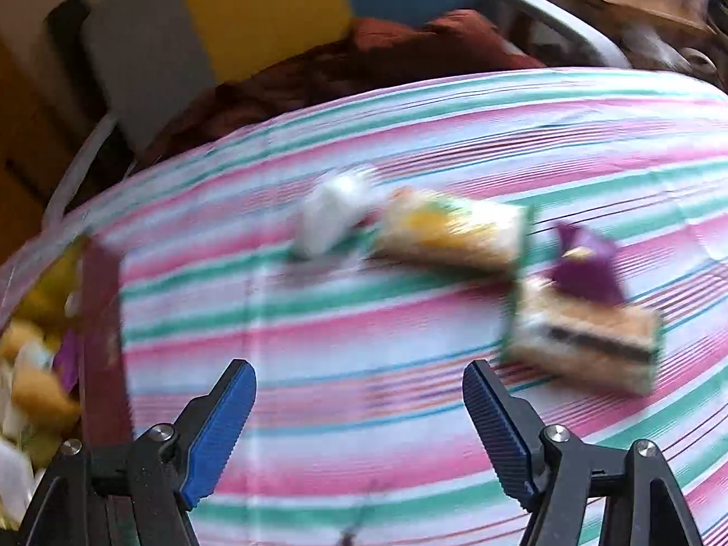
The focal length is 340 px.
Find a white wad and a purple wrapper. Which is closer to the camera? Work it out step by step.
White wad: at (333, 211), depth ≈ 22.7 cm
Purple wrapper: at (585, 266), depth ≈ 16.2 cm
Compare the depths: 16.2 < 22.7
Answer: purple wrapper
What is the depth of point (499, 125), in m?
0.276
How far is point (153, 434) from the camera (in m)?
0.067
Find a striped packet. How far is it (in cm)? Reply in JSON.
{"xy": [582, 344], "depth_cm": 15.2}
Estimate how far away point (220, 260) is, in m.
0.263
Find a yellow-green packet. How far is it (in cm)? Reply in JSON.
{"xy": [455, 233], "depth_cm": 20.8}
